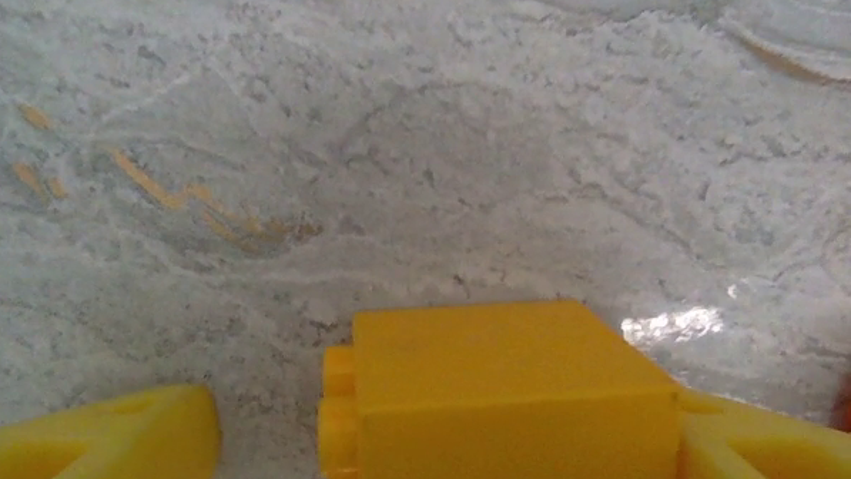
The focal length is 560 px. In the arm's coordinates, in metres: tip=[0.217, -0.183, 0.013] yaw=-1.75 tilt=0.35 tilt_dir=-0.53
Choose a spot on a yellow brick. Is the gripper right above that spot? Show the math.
Yellow brick: at (509, 405)
Where the gripper would land: (409, 409)
Offset right in the picture: about 0.008 m
Offset up in the picture: about 0.015 m
Picture right, in the arm's axes = (cos(yaw), sin(yaw)) = (cos(-1.75), sin(-1.75)) = (-0.178, -0.984)
Picture up, in the arm's axes = (-sin(yaw), cos(yaw)) = (0.984, -0.178)
Move = offset right * picture right + offset up * picture up = 0.008 * (-0.178, -0.984) + 0.015 * (0.984, -0.178) = (0.013, -0.011) m
Target = tip + move = (0.217, -0.183) + (0.013, -0.011) = (0.230, -0.194) m
Distance to move = sqrt(0.013^2 + (-0.011)^2) = 0.017 m
Lined up (within 0.02 m)? 0.017 < 0.02, so yes
